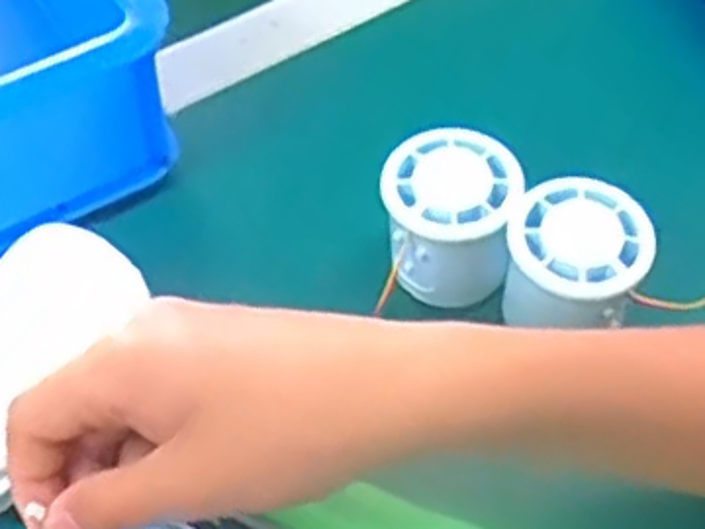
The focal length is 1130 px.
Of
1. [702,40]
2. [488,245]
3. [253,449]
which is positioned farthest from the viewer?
[702,40]

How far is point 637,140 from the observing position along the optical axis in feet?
1.84

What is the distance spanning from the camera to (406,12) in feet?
1.98

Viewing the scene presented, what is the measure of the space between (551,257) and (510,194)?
39 mm

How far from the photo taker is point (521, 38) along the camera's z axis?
1.953ft

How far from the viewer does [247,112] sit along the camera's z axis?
1.914 feet

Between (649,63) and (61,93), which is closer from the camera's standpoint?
(61,93)

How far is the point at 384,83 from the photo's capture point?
0.60m

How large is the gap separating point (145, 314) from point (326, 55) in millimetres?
269

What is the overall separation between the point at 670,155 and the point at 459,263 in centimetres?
15.1

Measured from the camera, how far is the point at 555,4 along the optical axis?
59.6 cm

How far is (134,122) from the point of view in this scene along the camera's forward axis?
506mm

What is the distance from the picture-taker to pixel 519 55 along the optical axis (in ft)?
1.95

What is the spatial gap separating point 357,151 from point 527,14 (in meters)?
0.12

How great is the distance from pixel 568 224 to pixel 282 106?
0.660ft

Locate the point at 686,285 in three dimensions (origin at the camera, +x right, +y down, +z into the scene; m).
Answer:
(0.163, 0.010, 0.542)

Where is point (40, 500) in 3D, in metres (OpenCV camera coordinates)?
(-0.103, 0.078, 0.377)

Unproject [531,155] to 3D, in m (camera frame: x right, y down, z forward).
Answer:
(0.094, -0.057, 0.590)

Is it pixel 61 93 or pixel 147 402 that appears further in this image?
pixel 61 93

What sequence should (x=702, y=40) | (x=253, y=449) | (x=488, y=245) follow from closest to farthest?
(x=253, y=449) → (x=488, y=245) → (x=702, y=40)

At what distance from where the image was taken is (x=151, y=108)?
0.51 meters

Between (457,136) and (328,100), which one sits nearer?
(457,136)

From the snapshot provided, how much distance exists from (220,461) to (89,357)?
51 millimetres
